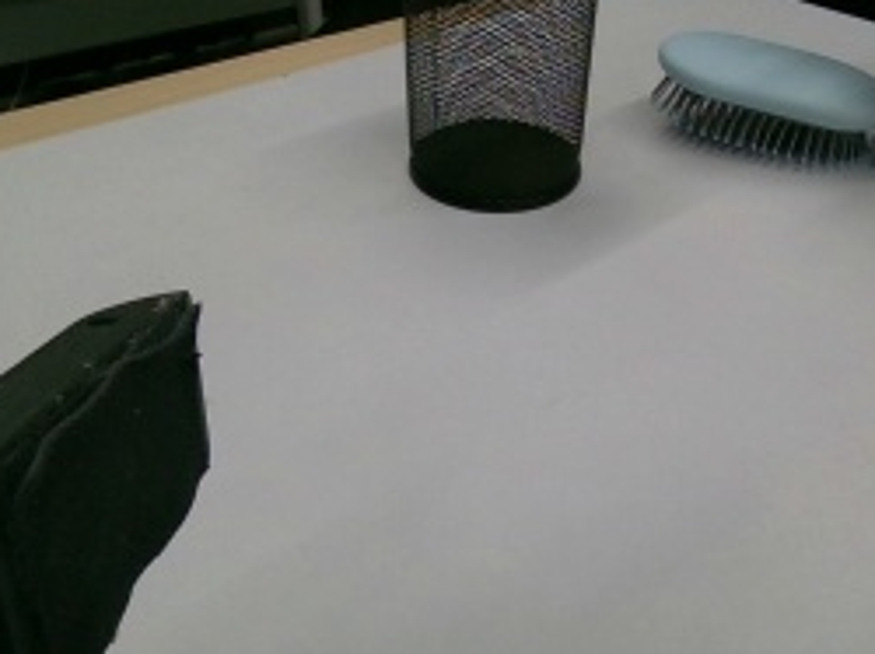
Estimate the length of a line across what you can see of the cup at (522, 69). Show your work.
Physical span ≈ 7.7 cm
Edge pixels: (407, 69), (589, 69)
Span in the image = 589 - 407 = 182 px
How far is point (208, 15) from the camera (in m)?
1.67
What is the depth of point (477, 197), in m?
0.34
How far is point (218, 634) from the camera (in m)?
0.19
